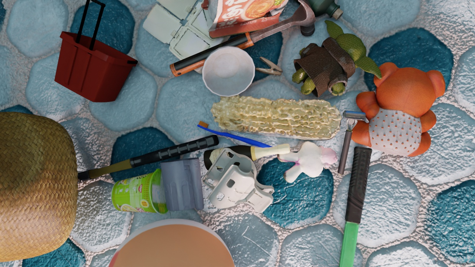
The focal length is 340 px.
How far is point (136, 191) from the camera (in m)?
0.71
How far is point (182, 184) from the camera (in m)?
0.68
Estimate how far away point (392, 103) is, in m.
0.63
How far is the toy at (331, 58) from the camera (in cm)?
69.4
